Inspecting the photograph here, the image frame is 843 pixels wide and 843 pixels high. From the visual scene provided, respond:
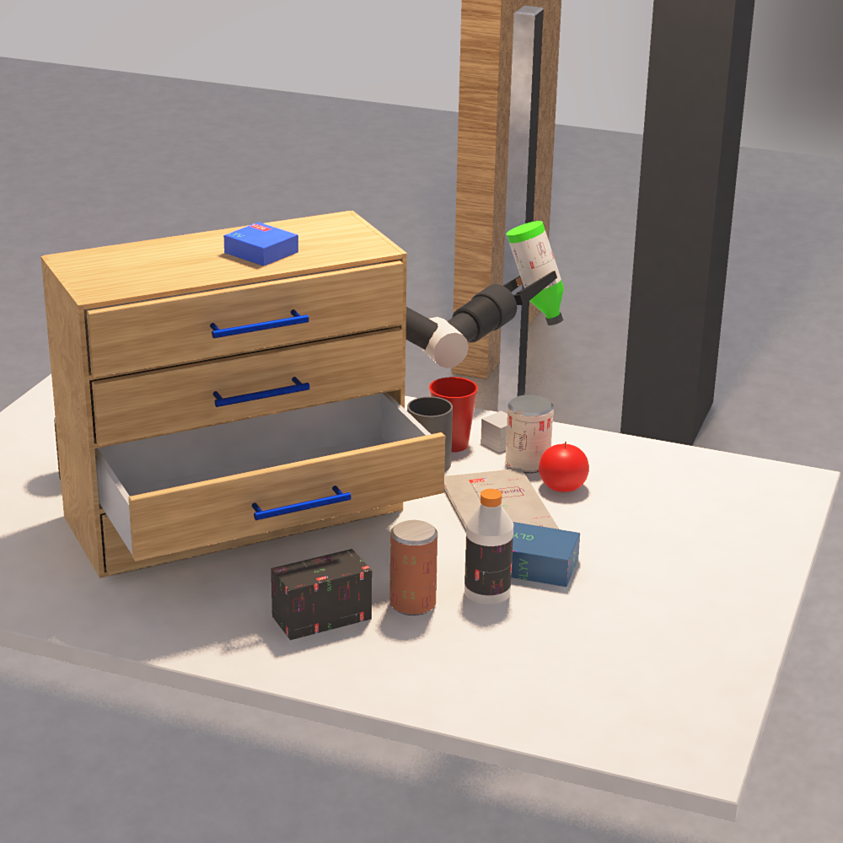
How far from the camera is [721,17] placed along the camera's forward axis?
4.053m

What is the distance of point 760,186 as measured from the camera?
21.208 feet

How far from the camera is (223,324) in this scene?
2.398m

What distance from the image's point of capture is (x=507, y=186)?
382.0cm

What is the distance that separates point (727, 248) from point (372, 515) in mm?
2198

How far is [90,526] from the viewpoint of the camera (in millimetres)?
2488

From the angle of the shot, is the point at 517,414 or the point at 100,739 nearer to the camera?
the point at 517,414

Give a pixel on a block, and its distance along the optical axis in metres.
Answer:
[494, 431], 2.858 metres

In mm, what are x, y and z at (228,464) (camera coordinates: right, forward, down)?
(-288, 2558, 65)

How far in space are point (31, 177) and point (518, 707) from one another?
465.6 centimetres

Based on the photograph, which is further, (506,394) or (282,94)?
(282,94)

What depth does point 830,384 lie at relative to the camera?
4.921 m

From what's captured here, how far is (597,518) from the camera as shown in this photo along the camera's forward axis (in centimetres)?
267.6

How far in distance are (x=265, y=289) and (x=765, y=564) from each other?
0.846m

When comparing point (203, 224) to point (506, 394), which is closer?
point (506, 394)

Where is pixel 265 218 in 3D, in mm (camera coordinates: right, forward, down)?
(-548, 6065, -715)

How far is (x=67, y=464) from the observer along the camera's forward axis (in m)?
2.559

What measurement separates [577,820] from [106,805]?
88.2cm
